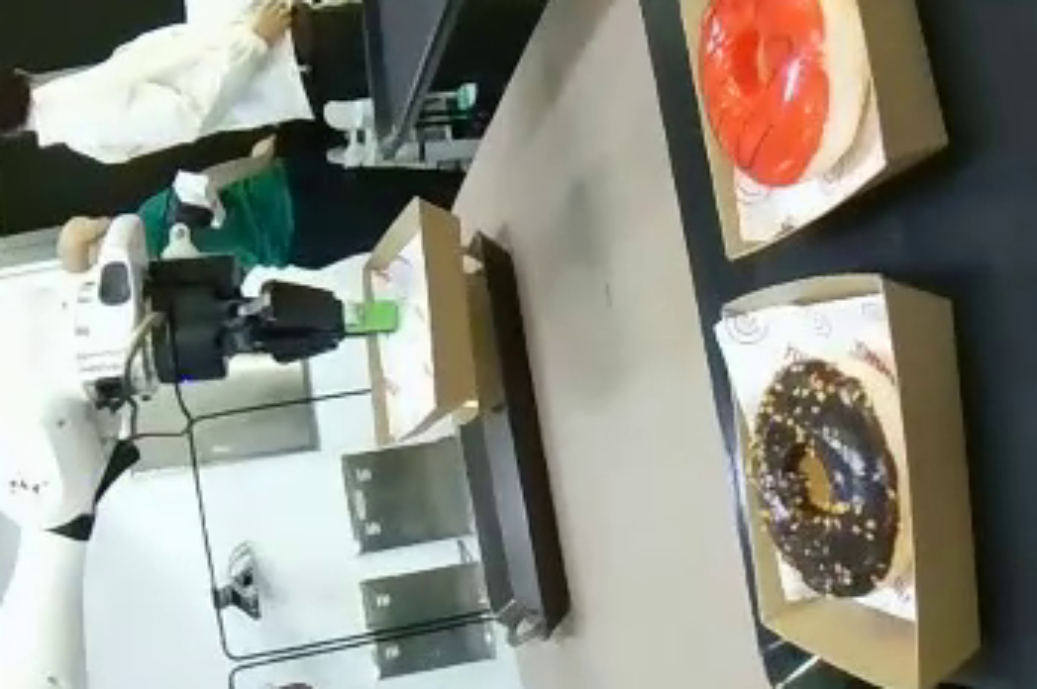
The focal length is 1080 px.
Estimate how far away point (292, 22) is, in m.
2.185
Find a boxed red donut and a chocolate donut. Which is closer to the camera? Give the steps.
Boxed red donut: at (815, 81), depth ~ 35.2 cm
Chocolate donut: at (821, 458), depth ~ 39.0 cm
Depths: 35.2 < 39.0
Closer to the camera: boxed red donut
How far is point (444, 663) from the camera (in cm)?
429.6
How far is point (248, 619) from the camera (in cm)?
409.3
